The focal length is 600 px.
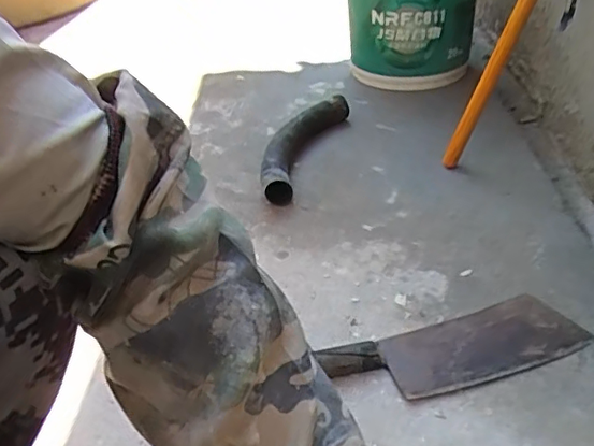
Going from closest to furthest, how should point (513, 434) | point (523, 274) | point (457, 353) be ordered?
point (513, 434) → point (457, 353) → point (523, 274)

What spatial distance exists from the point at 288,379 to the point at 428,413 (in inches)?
13.51

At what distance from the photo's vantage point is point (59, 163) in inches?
10.67

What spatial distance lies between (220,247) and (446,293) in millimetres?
513

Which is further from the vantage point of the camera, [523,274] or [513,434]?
[523,274]

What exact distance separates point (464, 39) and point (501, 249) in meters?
0.578

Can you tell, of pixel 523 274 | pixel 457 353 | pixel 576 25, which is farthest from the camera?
pixel 576 25

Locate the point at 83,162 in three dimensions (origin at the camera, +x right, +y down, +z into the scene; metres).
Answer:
(-0.100, -0.028, 0.281)

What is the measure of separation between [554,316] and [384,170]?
1.340 ft

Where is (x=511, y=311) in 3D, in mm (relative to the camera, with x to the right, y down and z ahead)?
(262, 107, 733)

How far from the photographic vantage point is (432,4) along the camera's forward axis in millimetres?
1139

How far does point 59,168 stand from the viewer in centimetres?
27.1

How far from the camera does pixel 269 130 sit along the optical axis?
117.9 centimetres

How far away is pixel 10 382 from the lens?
31.5 cm

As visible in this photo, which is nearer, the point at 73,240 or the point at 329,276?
the point at 73,240

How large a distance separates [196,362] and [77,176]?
11.3cm

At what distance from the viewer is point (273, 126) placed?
1200mm

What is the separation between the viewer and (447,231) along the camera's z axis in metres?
0.881

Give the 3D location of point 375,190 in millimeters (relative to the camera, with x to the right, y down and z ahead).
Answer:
(129, -53, 992)

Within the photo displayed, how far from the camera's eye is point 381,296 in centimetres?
78.3

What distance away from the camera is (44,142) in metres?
0.264

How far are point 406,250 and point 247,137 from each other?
46.2cm

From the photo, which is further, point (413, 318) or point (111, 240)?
point (413, 318)
